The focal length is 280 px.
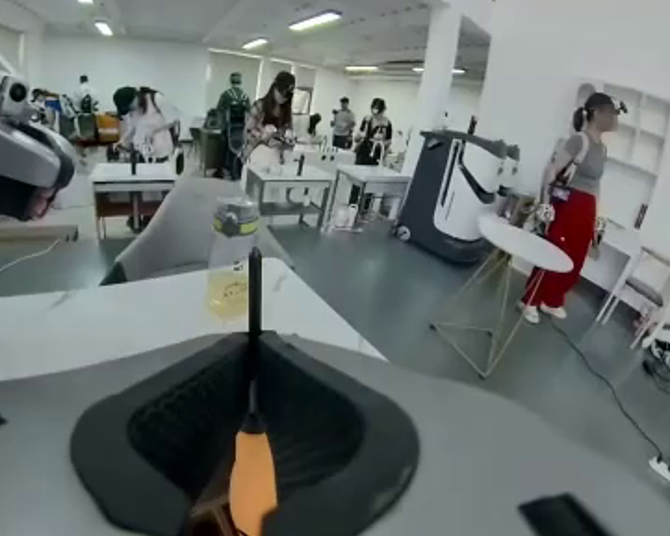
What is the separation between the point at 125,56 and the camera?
136.18 inches

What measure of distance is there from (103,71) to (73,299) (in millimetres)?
6470

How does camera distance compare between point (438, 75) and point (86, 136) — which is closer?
point (438, 75)

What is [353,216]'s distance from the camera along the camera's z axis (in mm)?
2667

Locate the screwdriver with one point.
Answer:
[251,477]

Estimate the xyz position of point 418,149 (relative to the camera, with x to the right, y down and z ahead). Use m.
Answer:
(0.921, -1.194, 2.811)

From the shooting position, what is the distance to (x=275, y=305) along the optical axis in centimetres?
45.5

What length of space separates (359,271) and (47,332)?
1.94 m

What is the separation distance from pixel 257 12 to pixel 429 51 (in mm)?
2797

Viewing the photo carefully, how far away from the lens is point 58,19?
2.17 meters

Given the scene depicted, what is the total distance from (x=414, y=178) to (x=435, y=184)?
8.76 inches

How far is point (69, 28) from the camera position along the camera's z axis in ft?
8.22

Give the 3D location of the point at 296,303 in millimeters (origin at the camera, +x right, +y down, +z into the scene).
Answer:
(-63, 60, 476)

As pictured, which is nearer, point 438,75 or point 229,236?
point 229,236

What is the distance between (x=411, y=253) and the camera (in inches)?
99.01

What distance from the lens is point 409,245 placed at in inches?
103.95

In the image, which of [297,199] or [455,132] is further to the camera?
[297,199]

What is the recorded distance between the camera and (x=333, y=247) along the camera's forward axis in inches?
92.19
